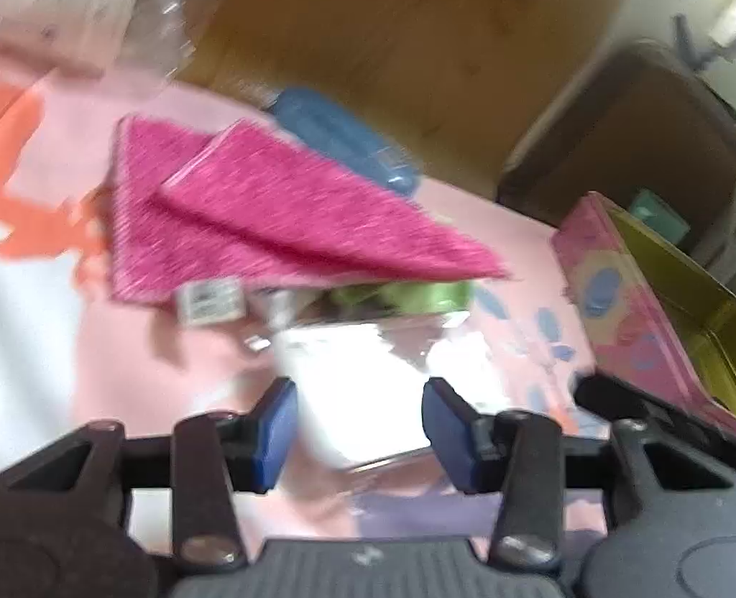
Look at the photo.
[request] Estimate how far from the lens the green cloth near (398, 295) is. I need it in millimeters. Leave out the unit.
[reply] 266
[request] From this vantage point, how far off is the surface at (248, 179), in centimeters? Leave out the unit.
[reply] 27.7
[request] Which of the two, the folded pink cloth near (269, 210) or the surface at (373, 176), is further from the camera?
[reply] surface at (373, 176)
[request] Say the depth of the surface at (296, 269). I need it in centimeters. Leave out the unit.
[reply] 24.3
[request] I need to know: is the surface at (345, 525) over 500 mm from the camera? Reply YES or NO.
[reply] NO
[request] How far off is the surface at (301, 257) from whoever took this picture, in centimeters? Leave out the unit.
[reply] 25.0
